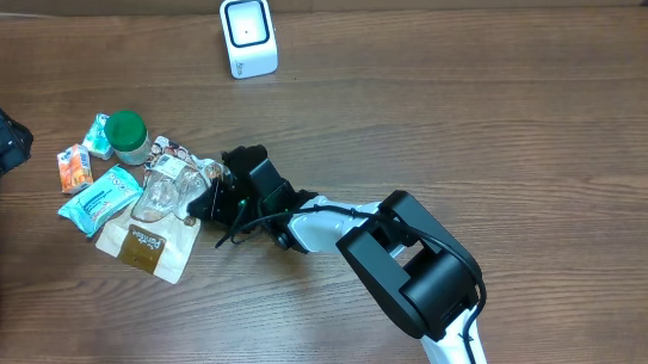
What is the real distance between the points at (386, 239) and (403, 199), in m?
0.05
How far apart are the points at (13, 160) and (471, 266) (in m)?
0.47
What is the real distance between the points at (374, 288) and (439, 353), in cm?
11.4
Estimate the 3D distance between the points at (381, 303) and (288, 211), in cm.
23.0
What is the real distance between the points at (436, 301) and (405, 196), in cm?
10.8
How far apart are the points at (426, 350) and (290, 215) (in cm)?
24.2
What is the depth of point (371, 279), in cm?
53.6
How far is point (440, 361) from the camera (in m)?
0.60
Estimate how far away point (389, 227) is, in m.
0.57
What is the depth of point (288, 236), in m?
0.76
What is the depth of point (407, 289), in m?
0.53
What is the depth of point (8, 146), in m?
0.55
